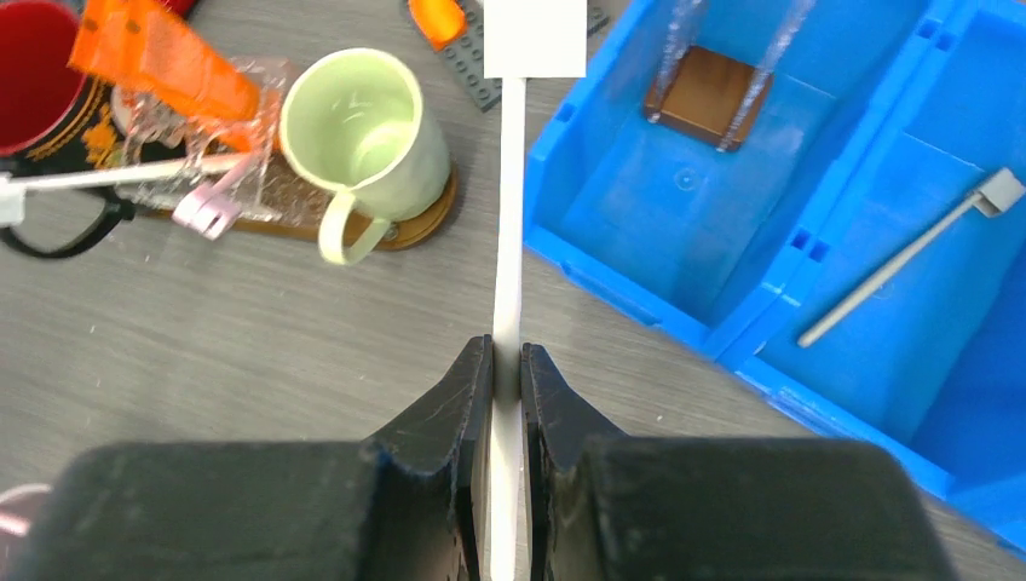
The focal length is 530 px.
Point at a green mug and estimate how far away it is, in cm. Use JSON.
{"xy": [364, 148], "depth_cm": 38.1}
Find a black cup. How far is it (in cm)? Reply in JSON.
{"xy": [87, 120], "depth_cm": 31.1}
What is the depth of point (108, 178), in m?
0.301
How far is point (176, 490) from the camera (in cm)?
3.2
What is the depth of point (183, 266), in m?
0.429
